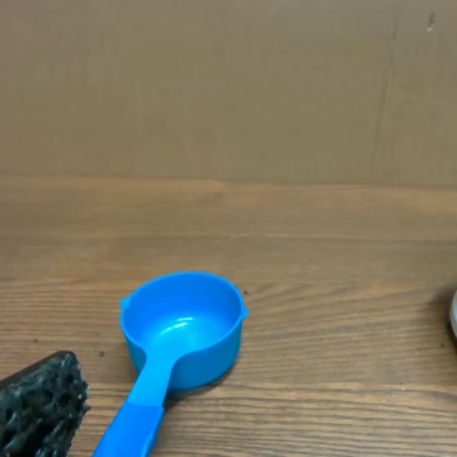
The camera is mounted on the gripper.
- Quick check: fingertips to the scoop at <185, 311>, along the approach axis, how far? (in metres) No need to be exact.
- 0.20 metres
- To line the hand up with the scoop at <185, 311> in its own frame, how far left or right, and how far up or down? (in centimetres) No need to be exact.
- 8 centimetres left and 14 centimetres down
